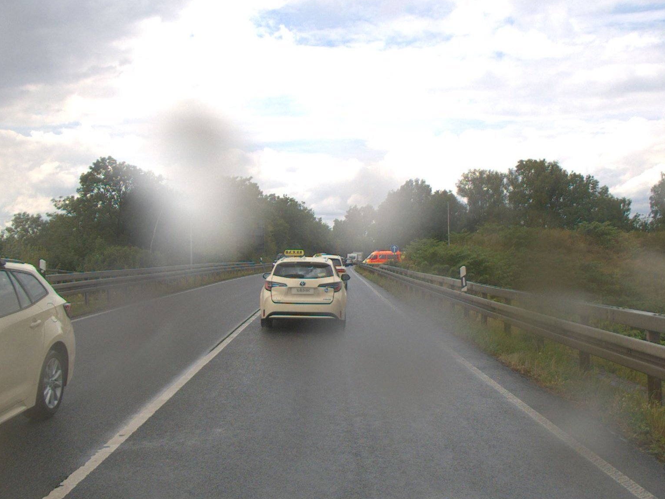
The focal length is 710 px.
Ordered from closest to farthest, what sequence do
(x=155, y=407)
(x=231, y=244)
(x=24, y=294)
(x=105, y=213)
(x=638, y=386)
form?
(x=24, y=294) → (x=155, y=407) → (x=638, y=386) → (x=231, y=244) → (x=105, y=213)

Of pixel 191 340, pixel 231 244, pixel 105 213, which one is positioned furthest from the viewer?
pixel 105 213

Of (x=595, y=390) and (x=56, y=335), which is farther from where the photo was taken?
(x=595, y=390)

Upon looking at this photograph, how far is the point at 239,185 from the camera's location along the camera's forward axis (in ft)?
248

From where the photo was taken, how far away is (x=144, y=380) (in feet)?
27.8

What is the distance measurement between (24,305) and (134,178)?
73608 millimetres

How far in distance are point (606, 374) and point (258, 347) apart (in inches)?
208

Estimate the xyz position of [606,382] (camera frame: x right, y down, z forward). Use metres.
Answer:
(3.05, 1.41, 7.84)

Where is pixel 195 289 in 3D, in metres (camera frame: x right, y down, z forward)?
(-5.66, 1.58, 29.09)

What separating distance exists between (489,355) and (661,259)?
67.0 meters

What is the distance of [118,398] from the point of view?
7.35 meters

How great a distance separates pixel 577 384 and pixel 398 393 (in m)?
2.08

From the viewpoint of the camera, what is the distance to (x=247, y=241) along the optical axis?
7699 centimetres

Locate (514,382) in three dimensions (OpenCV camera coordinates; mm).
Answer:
(2231, 1550, 8659)

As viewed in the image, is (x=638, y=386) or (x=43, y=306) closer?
(x=43, y=306)

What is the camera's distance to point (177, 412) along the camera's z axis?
23.0 feet

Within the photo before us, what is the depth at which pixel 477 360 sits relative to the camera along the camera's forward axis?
10442 millimetres

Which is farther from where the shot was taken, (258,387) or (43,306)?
(258,387)

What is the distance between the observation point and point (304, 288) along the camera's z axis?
44.2 feet

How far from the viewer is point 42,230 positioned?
73.2 m

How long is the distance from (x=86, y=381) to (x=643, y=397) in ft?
19.3

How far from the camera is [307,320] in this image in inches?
532

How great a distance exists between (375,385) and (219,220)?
207 ft
